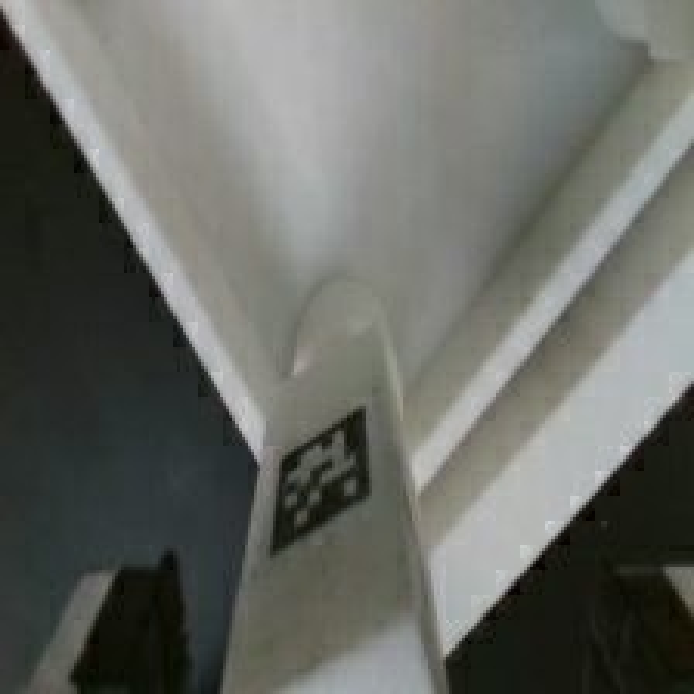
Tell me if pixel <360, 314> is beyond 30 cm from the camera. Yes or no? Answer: no
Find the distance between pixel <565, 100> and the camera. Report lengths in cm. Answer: 15.1 cm
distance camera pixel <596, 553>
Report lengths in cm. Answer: 18.3 cm
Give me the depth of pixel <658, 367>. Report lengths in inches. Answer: 5.5 in
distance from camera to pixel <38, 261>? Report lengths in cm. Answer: 16.0 cm
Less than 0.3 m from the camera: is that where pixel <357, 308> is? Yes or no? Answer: yes
